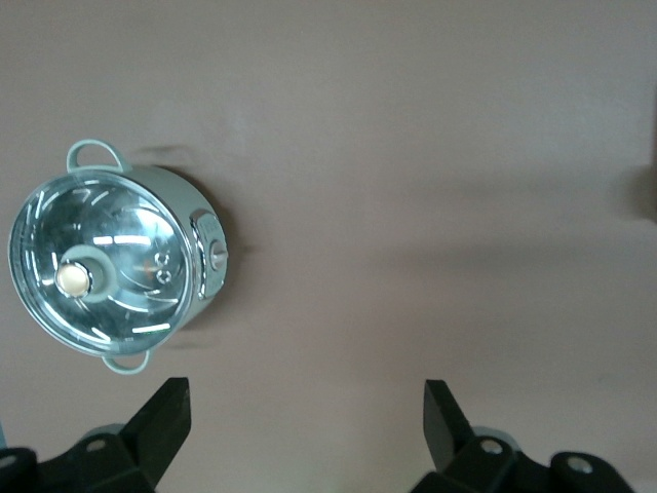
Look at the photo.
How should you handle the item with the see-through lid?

Keep it level and grip it steadily so that the loose-looking lid doesn't slide off.

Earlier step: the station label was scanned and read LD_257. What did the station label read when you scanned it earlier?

The station label read LD_257.

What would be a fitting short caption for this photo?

Seen from above, ready to grasp

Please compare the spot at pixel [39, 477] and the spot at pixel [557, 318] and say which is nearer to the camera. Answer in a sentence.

Out of the spot at pixel [39, 477] and the spot at pixel [557, 318], closest to the camera is the spot at pixel [39, 477].

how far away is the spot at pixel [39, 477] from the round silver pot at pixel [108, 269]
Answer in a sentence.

A string stretched from the round silver pot at pixel [108, 269] to the spot at pixel [39, 477] would measure 41.9 centimetres.

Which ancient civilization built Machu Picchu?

The Inca

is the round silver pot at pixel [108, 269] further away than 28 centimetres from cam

yes

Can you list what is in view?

A pale pot-like appliance with a clear lid, two black gripper fingers and a plain light surface are in view.

